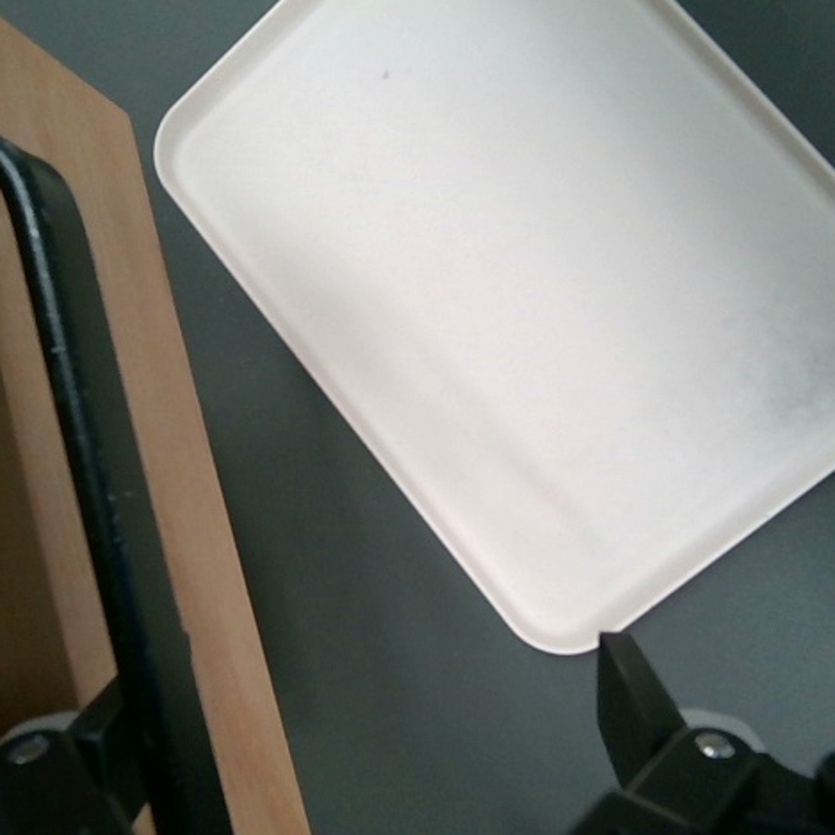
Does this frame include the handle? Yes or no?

yes

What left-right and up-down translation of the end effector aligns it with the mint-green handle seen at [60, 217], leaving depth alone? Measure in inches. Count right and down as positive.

not in the image

